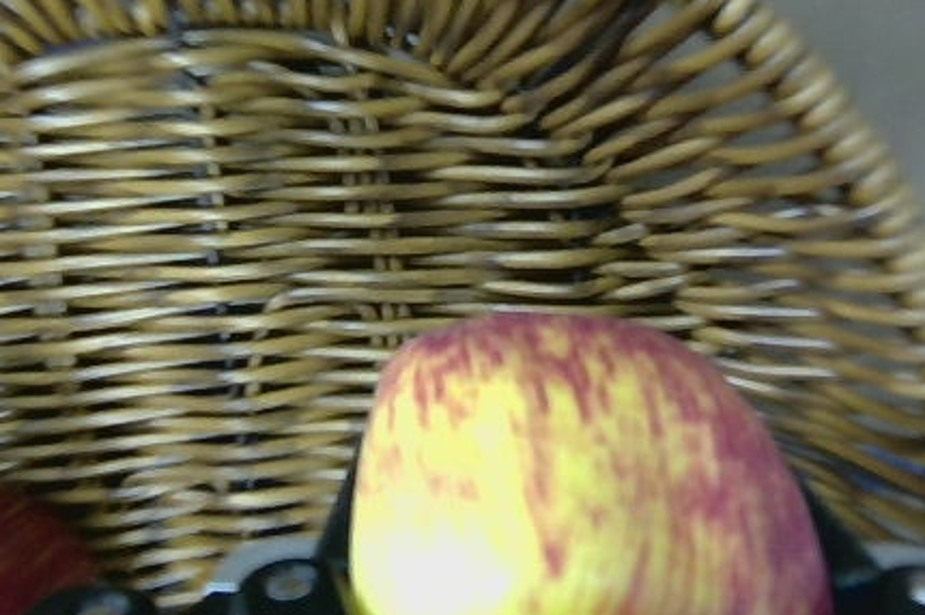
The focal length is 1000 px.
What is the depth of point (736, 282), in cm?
18.4
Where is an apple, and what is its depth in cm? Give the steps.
Position in the image: (577, 510)
Edge pixels: (353, 497), (803, 497)
Size in pixels = 803 - 353 = 450 px
Physical size ≈ 5.4 cm
Depth = focal length * physical size / size in pixels = 1000 * 5.4 / 450 = 12.0 cm
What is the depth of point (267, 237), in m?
0.19
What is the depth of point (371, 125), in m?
0.18
